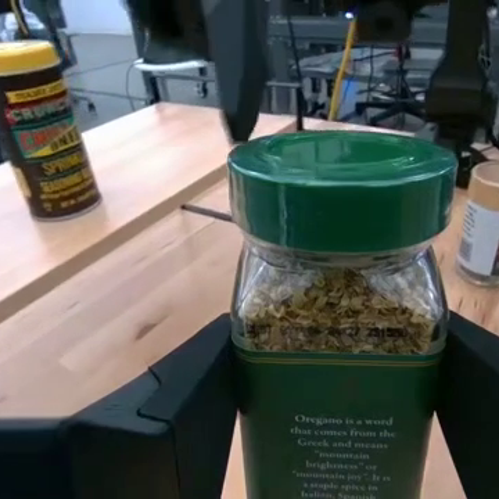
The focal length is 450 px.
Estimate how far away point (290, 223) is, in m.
0.073
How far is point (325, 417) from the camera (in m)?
0.086
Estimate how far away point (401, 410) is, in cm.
8.4
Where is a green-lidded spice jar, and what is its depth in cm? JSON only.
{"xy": [341, 194], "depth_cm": 6.9}
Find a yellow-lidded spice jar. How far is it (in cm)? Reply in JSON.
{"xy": [14, 67], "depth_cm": 25.5}
